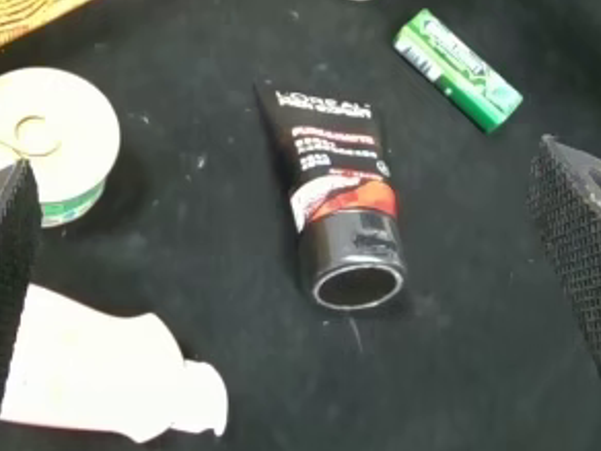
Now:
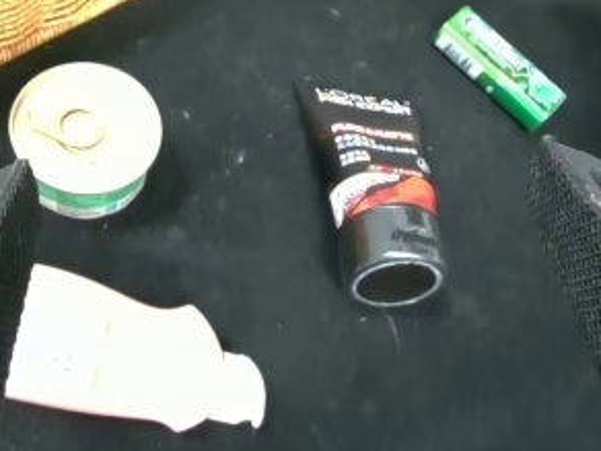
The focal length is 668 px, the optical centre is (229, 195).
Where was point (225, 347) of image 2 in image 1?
[186, 354]
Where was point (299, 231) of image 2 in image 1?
[260, 236]
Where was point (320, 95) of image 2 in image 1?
[280, 99]
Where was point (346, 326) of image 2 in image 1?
[309, 330]
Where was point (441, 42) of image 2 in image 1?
[400, 45]
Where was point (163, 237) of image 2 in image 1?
[123, 245]
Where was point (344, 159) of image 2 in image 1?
[305, 163]
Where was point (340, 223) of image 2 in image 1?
[301, 228]
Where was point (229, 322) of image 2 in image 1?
[190, 329]
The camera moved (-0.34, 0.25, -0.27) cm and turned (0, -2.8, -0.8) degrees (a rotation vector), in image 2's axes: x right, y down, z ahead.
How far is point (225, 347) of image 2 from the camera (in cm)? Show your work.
Same point in image 1: (186, 354)
Lens distortion: small
With the camera's turn undone = (186, 354) rotated by (0, 2.8, 0.8) degrees = (216, 353)
Disparity in x = 216 - 225 = -9 px, too small to triangulate
Depth by eye ≈ 30.1 cm
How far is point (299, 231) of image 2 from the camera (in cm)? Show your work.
Same point in image 1: (260, 236)
Lens distortion: small
With the camera's turn undone = (260, 236) rotated by (0, 2.8, 0.8) degrees = (292, 237)
Disparity in x = 292 - 299 = -7 px, too small to triangulate
Depth by eye ≈ 33.4 cm
